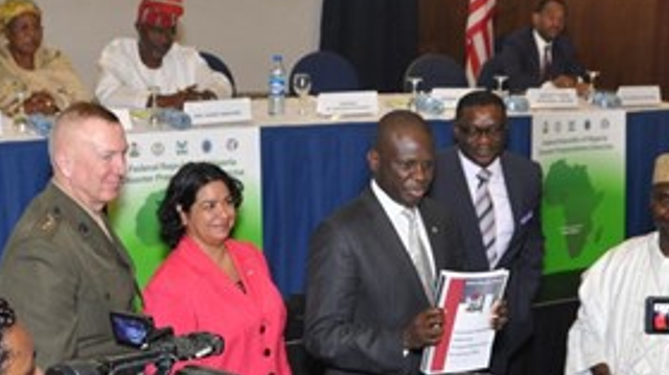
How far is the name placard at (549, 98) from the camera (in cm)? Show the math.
Edges: (525, 98), (579, 96)
Actual size ≈ 27.6 cm
Size in pixels = √((579 − 525)² + (98 − 96)²) = 54 px
Focal length ≈ 1160 px
Distance = focal length × actual size ÷ size in pixels = 1160 × 27.6 ÷ 54 = 592.9 cm
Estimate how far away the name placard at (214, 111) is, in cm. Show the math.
Edges: (183, 112), (252, 107)
Actual size ≈ 30.5 cm
Size in pixels = √((252 − 183)² + (112 − 107)²) = 69 px
Distance = focal length × actual size ÷ size in pixels = 1160 × 30.5 ÷ 69 = 512.8 cm
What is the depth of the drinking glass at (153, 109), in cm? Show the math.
Edges: (153, 88), (153, 127)
Actual size ≈ 16.9 cm
Size in pixels = 127 − 88 = 39 px
Distance = focal length × actual size ÷ size in pixels = 1160 × 16.9 ÷ 39 = 502.7 cm
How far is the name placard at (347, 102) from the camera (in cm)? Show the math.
Edges: (315, 104), (378, 103)
Actual size ≈ 30.4 cm
Size in pixels = √((378 − 315)² + (104 − 103)²) = 63 px
Distance = focal length × actual size ÷ size in pixels = 1160 × 30.4 ÷ 63 = 559.7 cm
